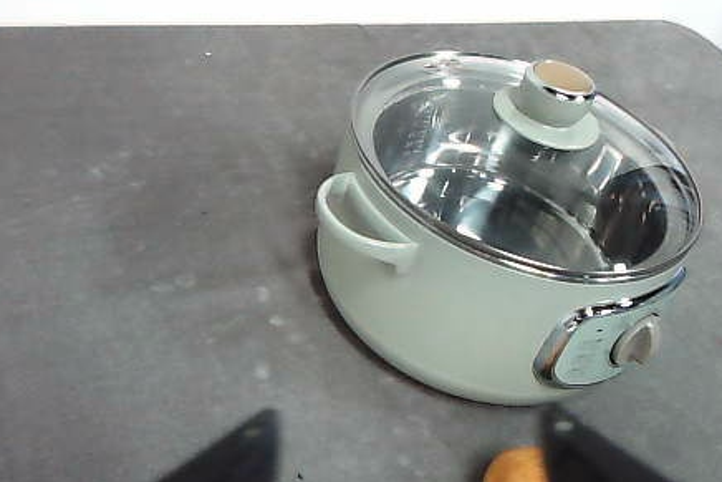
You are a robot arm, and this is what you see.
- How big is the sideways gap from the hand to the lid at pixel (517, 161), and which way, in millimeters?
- 72 mm right.
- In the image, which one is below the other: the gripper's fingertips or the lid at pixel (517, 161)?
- The gripper's fingertips.
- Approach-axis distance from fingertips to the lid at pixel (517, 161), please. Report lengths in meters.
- 0.381 m.
